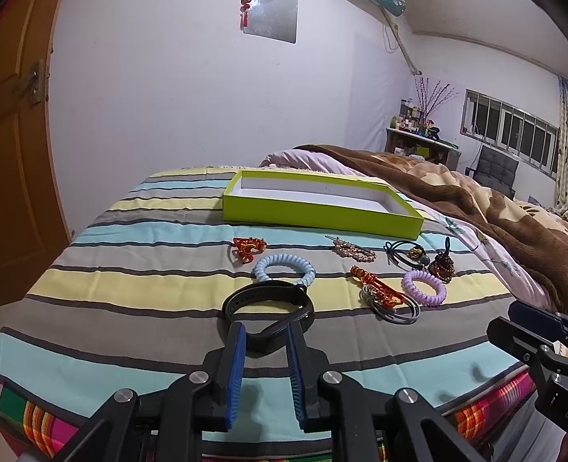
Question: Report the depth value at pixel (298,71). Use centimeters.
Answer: Approximately 148.2 centimeters.

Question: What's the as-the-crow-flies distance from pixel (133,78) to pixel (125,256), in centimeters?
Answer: Approximately 122.9 centimeters.

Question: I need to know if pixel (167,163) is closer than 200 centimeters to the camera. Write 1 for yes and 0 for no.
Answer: 1

